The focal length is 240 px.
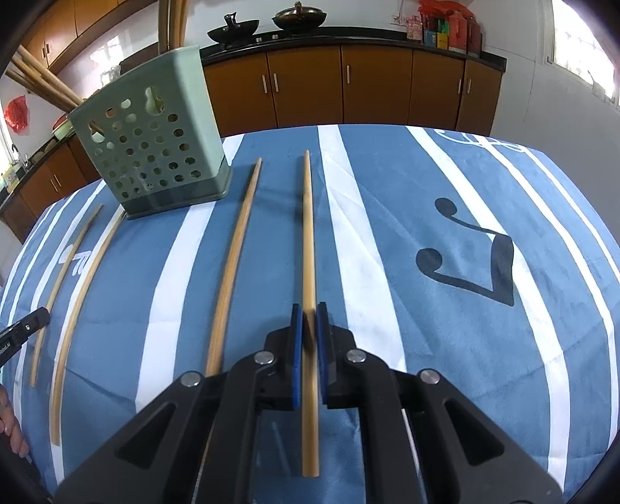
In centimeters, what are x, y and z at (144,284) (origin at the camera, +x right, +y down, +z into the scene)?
(-12.7, 2.5, 15.2)

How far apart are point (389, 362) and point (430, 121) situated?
5.171 feet

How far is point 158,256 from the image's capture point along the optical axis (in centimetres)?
16.8

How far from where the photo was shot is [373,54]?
0.884 m

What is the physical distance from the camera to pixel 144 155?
0.513 feet

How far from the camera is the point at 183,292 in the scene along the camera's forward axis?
0.145 metres

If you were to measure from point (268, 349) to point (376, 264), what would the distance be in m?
0.090

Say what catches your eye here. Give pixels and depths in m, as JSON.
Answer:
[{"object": "green holder", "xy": [154, 147], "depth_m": 0.153}]

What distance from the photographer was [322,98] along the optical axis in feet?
3.559

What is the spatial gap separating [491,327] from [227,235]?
197mm

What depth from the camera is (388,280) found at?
0.140 m

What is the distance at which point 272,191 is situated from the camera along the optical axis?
0.205 meters

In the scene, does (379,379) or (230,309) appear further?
(230,309)

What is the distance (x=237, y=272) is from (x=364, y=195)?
0.119 m

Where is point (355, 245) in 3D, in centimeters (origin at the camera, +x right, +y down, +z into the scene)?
(3.1, -0.5, 16.0)

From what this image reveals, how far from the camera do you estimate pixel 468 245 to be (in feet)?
0.496

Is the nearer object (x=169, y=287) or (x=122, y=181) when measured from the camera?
(x=169, y=287)

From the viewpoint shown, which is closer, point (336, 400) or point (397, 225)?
point (336, 400)
